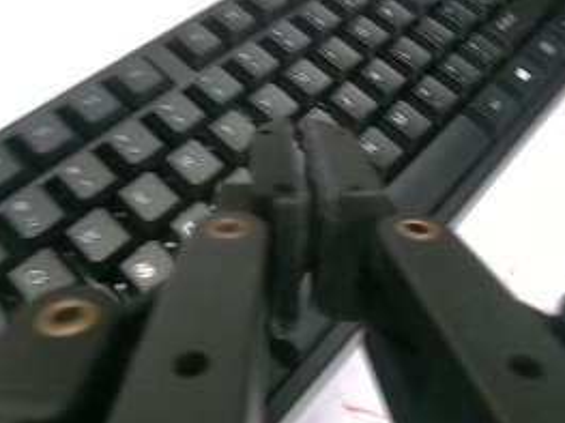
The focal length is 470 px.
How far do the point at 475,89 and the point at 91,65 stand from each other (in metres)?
0.161

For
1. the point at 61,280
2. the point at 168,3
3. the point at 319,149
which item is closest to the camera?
the point at 319,149

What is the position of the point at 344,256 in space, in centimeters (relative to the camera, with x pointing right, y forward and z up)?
(1.1, 8.3, -0.8)

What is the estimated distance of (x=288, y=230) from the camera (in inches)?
3.23

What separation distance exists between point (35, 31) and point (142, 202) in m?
0.116

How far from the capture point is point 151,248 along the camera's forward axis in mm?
136

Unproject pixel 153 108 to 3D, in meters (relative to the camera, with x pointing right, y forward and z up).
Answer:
(-0.045, 0.158, 0.036)

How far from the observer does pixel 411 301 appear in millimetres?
65

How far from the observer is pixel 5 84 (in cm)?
18.1

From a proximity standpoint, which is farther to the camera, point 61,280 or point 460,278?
point 61,280

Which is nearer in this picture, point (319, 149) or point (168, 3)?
point (319, 149)

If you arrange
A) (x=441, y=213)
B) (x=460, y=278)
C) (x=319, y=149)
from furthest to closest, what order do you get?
(x=441, y=213) > (x=319, y=149) > (x=460, y=278)

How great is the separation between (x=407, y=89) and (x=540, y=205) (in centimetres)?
7.0

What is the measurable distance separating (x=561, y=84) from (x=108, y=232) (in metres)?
0.196

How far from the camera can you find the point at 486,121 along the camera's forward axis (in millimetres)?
183

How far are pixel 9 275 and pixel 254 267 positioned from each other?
3.68 inches

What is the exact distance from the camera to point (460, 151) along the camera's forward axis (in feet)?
0.566

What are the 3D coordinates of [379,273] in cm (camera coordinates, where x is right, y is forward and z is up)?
(1.6, 7.6, -1.0)

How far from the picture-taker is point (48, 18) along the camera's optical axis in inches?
7.98

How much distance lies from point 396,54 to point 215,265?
152mm

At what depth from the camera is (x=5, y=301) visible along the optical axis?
125 mm

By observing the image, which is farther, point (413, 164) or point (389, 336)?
point (413, 164)

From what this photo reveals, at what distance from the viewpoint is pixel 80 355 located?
0.180 ft
